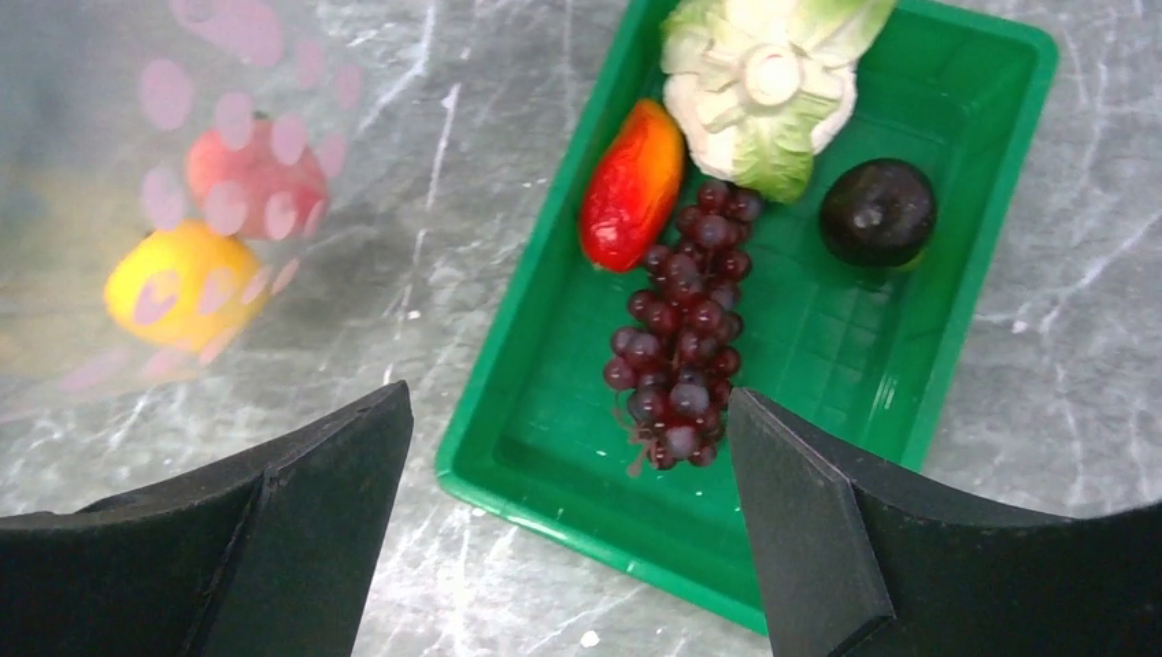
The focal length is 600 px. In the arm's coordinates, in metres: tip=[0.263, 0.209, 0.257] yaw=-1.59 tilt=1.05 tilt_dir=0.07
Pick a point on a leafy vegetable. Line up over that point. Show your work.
Leafy vegetable: at (761, 55)
Spot straight below the gripper: (633, 416)
Gap right in the picture ~ 0.074 m
Gap up in the picture ~ 0.195 m
Picture right, in the arm's axes = (cos(yaw), sin(yaw)) = (cos(-1.59), sin(-1.59)) = (-0.019, -1.000)
Picture up, in the arm's axes = (-sin(yaw), cos(yaw)) = (1.000, -0.019)
Move = gap right * picture right + gap up * picture up = 0.074 * (-0.019, -1.000) + 0.195 * (1.000, -0.019) = (0.194, -0.078) m
Goal = tip + move = (0.263, 0.209) + (0.194, -0.078) = (0.457, 0.131) m
Distance to move = sqrt(0.194**2 + (-0.078)**2) = 0.209 m
Already lined up (within 0.02 m)? 0.209 >= 0.02, so no
